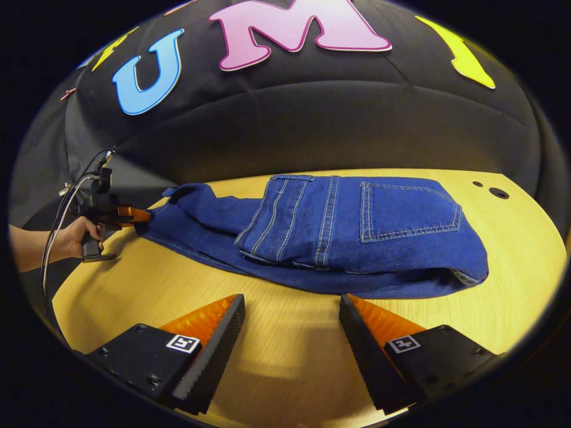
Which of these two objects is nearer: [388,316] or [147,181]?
[388,316]

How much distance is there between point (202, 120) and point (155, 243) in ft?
1.128

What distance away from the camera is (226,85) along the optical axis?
12.31 inches

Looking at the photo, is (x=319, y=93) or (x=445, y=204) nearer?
(x=445, y=204)

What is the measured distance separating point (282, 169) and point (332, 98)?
242mm

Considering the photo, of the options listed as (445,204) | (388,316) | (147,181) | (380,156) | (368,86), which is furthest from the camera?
(147,181)

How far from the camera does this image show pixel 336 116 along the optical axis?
33.6cm

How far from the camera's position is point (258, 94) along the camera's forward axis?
0.325 m

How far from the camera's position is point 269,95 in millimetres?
325

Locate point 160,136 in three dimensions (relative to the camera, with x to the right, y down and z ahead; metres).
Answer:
(-0.372, -0.266, 0.435)

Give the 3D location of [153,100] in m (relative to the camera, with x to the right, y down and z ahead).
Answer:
(-0.362, -0.356, 0.334)

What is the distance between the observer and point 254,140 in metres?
0.425

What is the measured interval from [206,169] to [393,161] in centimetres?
51.7

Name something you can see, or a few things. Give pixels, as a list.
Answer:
- jeans (322, 232)

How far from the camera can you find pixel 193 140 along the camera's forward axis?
0.444m

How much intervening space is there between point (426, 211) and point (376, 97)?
28.4 centimetres

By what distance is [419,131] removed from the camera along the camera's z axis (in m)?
0.302

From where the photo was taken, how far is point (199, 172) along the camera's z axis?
54.6cm
